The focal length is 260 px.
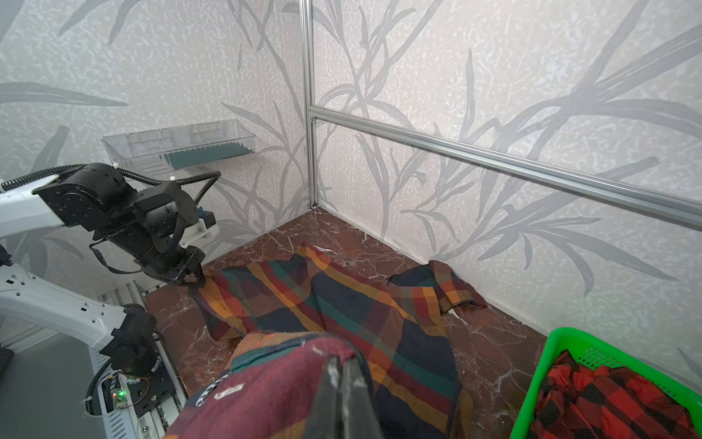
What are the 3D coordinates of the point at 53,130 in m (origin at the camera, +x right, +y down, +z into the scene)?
(-0.669, -0.187, 0.543)

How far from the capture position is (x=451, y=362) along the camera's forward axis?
0.606 meters

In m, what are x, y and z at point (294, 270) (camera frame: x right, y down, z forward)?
(-0.186, 0.156, 0.830)

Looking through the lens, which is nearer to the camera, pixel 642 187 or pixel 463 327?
pixel 642 187

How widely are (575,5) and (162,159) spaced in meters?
0.995

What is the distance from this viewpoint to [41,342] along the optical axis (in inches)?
23.61

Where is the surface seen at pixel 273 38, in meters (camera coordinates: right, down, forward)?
(-0.257, -0.554, 0.829)

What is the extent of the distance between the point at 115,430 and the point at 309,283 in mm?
496

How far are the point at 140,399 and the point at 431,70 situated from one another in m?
0.984

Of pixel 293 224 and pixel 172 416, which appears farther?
pixel 293 224

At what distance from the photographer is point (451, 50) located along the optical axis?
64.3 cm

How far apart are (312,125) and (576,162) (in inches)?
32.88

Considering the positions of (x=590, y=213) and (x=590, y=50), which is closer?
(x=590, y=50)

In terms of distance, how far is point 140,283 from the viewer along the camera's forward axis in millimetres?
783

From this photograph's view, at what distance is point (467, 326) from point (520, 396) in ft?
0.558

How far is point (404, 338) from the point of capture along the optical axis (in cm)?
66.0

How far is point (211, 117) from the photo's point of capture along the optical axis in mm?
778

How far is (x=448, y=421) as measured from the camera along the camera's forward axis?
508mm

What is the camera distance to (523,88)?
58.1cm

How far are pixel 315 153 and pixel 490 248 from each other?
0.740 m

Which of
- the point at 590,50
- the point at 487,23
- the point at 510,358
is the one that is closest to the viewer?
the point at 590,50

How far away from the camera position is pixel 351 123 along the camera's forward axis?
905 mm

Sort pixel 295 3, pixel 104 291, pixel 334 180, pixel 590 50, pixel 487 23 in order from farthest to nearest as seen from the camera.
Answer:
pixel 334 180
pixel 295 3
pixel 104 291
pixel 487 23
pixel 590 50
